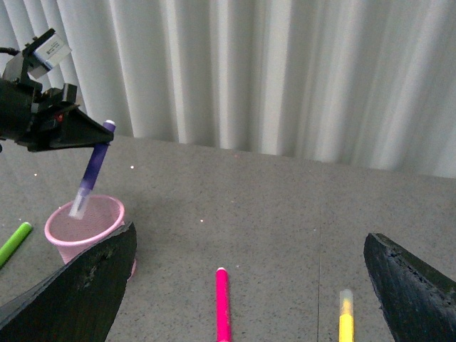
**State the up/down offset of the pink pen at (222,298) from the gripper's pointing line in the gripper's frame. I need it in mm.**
Approximately 234 mm down.

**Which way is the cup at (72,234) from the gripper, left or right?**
Left, I think.

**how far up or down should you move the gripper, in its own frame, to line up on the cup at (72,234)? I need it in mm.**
The up/down move of the end effector in its own frame that lines it up with the cup at (72,234) is 181 mm down.

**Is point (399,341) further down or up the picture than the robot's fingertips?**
In the picture, point (399,341) appears further down.

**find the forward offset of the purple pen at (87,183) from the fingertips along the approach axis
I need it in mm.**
226 mm from the fingertips.

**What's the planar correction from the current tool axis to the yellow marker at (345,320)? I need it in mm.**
It's 125 mm right and 232 mm down in the gripper's frame.

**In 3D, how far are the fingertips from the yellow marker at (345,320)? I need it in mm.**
It measures 288 mm.

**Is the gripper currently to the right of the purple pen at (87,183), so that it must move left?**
Yes.

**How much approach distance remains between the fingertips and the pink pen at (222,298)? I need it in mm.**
I'd say 146 mm.

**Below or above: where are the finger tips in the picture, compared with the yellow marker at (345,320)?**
In the picture, the finger tips are above the yellow marker at (345,320).

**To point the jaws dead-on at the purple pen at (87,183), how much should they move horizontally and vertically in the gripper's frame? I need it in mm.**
Aligning the claw with the purple pen at (87,183) in the tool frame takes 185 mm left and 118 mm down.

